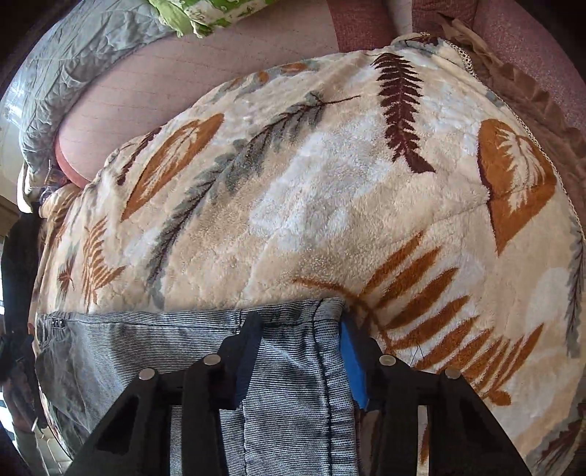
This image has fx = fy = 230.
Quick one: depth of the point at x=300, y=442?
9.3 cm
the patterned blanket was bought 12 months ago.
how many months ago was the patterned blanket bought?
it was bought 12 months ago.
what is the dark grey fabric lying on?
it's lying on the cream blanket with the leaf pattern.
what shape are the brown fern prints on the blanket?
they're shaped like fronds, with narrow leaflets branching off a central stem.
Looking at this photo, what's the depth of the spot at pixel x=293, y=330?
11.6 cm
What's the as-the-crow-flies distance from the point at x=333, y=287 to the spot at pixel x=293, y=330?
3.4 cm
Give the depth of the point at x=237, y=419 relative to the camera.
10.5 cm
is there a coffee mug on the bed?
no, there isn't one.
